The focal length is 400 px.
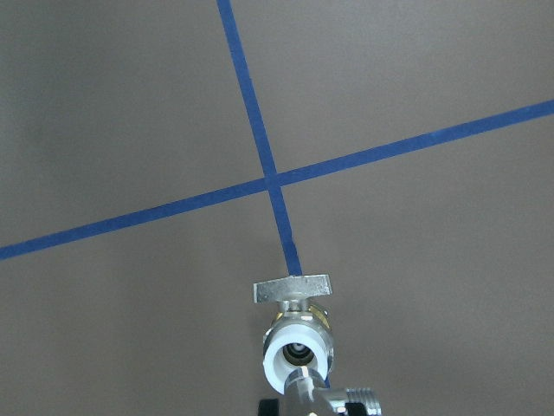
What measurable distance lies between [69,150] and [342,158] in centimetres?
22.5

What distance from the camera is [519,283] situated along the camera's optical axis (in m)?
0.290

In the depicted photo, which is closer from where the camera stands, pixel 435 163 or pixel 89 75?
pixel 435 163

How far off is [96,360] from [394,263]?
0.248 metres

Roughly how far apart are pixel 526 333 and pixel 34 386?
385 millimetres

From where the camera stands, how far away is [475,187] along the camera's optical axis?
29.7 centimetres

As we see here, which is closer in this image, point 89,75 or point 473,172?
point 473,172

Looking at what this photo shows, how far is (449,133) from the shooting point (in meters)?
0.301

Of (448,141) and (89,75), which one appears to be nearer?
(448,141)

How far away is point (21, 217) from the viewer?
336 mm

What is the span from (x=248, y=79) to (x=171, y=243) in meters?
0.144

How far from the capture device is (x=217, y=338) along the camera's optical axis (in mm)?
313

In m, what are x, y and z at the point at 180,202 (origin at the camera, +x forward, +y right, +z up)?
(0.321, -0.076, 0.004)

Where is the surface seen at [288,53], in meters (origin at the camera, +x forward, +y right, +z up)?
(0.318, 0.010, 0.122)

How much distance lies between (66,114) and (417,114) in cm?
28.5

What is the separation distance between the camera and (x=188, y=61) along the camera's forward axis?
0.327 meters

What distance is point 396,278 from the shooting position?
30.0 cm

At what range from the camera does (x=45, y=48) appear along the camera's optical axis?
341 mm

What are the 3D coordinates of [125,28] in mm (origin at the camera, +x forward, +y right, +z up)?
(334, -125, 150)

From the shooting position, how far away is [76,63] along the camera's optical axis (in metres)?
0.337

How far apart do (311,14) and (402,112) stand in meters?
0.106
